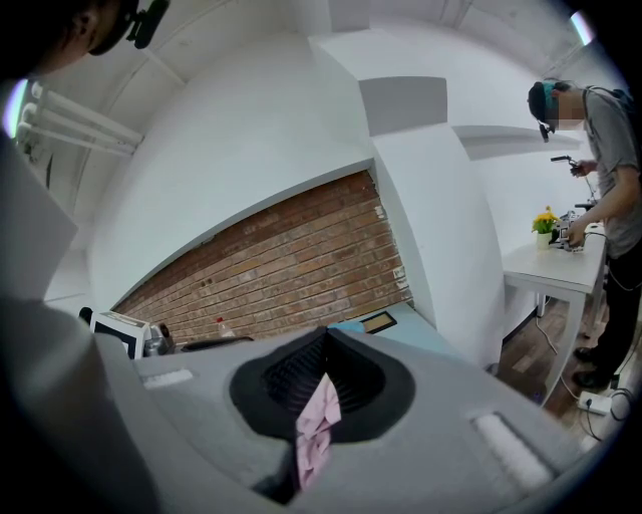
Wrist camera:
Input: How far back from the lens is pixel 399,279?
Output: 69.8 cm
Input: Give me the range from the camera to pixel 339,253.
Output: 72.1 cm
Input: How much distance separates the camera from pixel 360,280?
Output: 71.7 cm
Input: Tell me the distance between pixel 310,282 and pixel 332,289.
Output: 11.5 cm
